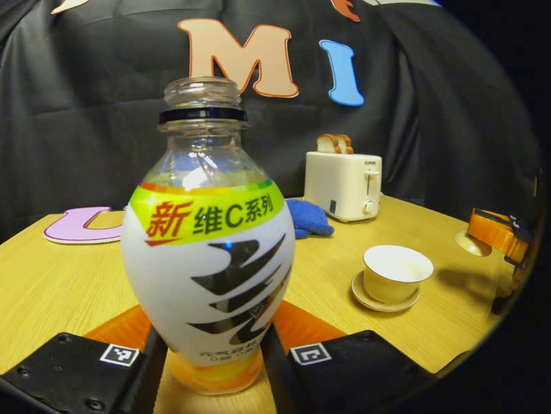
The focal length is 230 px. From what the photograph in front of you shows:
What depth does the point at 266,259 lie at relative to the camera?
0.230 ft

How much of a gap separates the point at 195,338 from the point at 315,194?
0.574 m

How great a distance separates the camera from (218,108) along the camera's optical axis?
68 mm

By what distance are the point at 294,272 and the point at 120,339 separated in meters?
0.270

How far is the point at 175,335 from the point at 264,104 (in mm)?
685

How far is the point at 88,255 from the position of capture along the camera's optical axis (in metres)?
0.284

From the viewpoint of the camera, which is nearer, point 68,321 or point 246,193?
point 246,193

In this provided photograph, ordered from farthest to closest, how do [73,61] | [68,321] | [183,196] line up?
[73,61]
[68,321]
[183,196]

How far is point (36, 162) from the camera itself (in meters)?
0.388

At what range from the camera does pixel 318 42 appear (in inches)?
23.43

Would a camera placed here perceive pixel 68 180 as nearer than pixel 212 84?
No

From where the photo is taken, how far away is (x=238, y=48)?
1.656ft

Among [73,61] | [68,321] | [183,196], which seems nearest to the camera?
[183,196]

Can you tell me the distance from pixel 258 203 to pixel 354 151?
0.825m

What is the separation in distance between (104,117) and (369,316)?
79.0cm

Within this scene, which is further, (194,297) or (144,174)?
(144,174)

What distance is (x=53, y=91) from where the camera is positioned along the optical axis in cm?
33.5

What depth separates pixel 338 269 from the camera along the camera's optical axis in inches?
12.79

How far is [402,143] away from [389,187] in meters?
0.232

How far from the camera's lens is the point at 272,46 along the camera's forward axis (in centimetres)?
54.0

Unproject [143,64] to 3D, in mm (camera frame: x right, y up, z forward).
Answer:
(-353, 483, 434)

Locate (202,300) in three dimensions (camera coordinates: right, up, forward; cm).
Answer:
(-2.2, -3.4, 6.2)

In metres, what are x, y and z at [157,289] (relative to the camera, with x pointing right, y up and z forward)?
(-0.037, -0.032, 0.060)
